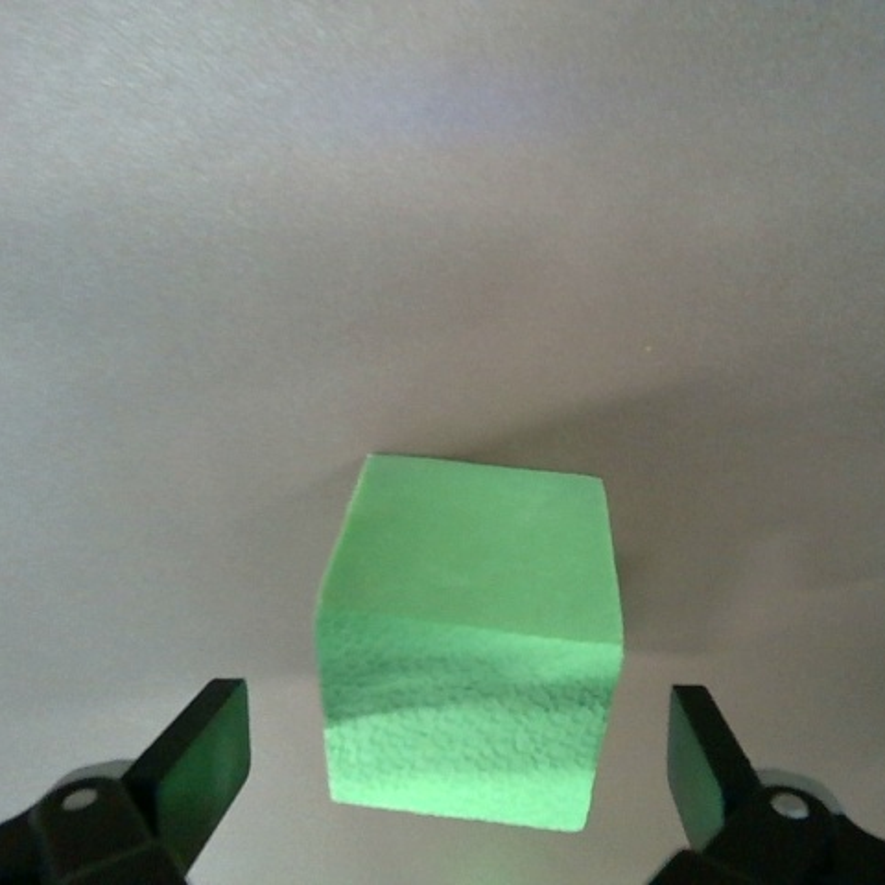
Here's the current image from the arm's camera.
end effector lateral offset to the green block seen at (x=469, y=637): right 0.004 meters
measured depth of the green block seen at (x=469, y=637): 0.129 meters
